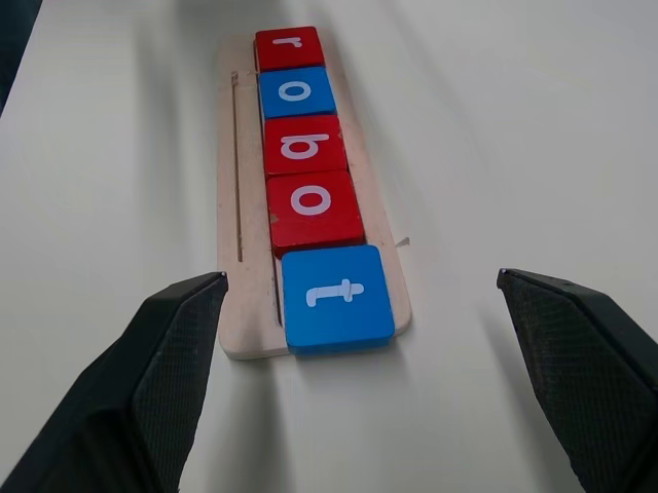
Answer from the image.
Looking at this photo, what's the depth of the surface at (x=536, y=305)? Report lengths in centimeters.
8.6
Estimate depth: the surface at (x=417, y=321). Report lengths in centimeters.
12.1
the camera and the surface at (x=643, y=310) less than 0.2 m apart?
Yes.
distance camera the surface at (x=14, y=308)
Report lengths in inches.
4.8
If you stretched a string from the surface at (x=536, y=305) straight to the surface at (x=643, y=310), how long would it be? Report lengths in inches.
2.3
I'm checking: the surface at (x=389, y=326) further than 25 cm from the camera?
No.
